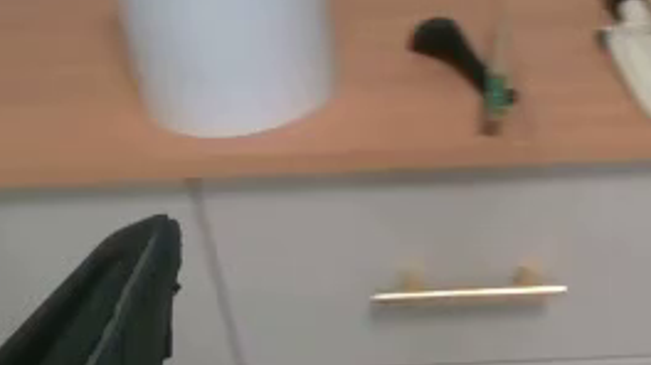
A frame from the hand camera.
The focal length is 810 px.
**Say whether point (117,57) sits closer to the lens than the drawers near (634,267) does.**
No

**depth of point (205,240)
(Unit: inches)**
Point (205,240) sits about 23.7 inches away.

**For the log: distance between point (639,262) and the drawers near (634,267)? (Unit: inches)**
Straight line: 0.2 inches.

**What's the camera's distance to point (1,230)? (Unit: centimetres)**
Close to 61.0 centimetres.

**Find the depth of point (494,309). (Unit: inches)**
Roughly 24.9 inches from the viewpoint.

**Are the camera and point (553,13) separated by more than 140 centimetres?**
No

